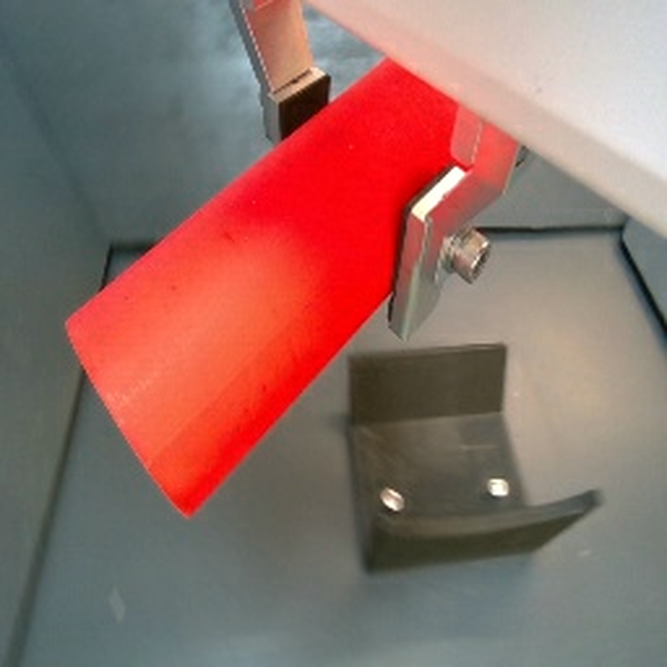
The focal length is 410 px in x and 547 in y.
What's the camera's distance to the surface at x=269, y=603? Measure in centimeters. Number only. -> 25.4
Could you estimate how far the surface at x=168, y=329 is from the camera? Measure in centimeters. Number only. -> 9.9
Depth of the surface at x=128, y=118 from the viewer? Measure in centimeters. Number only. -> 35.3
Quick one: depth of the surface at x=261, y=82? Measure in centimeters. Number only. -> 14.2
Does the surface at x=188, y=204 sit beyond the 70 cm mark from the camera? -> no
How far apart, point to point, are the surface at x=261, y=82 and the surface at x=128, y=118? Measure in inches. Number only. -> 10.6
